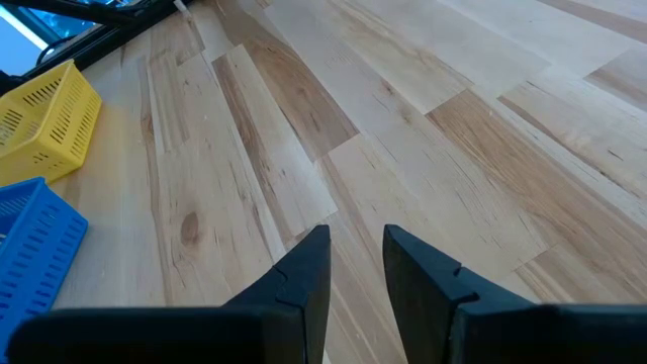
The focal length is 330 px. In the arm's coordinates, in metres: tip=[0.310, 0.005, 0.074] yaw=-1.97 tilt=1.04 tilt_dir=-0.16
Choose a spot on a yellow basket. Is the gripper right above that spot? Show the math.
Yellow basket: at (51, 107)
Going straight down, the gripper lands at: (409, 307)
Gap right in the image ~ -0.340 m
Gap up in the image ~ 0.222 m
Image right, in the arm's axes = (cos(yaw), sin(yaw)) = (cos(-1.97), sin(-1.97)) = (-0.389, -0.921)
Image up, in the arm's axes = (-sin(yaw), cos(yaw)) = (0.921, -0.389)
Move = gap right * image right + gap up * image up = -0.340 * (-0.389, -0.921) + 0.222 * (0.921, -0.389) = (0.337, 0.227) m
Target = tip + move = (0.310, 0.005) + (0.337, 0.227) = (0.647, 0.232) m
Distance to move = sqrt(0.337**2 + 0.227**2) = 0.406 m
Lined up (within 0.02 m)? 0.406 >= 0.02, so no
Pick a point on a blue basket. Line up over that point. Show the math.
Blue basket: at (43, 228)
Going straight down, the gripper lands at: (409, 307)
Gap right in the image ~ -0.275 m
Gap up in the image ~ 0.076 m
Image right, in the arm's axes = (cos(yaw), sin(yaw)) = (cos(-1.97), sin(-1.97)) = (-0.389, -0.921)
Image up, in the arm's axes = (-sin(yaw), cos(yaw)) = (0.921, -0.389)
Move = gap right * image right + gap up * image up = -0.275 * (-0.389, -0.921) + 0.076 * (0.921, -0.389) = (0.177, 0.224) m
Target = tip + move = (0.310, 0.005) + (0.177, 0.224) = (0.487, 0.229) m
Distance to move = sqrt(0.177**2 + 0.224**2) = 0.285 m
Lined up before moving (within 0.02 m)? 0.285 >= 0.02, so no
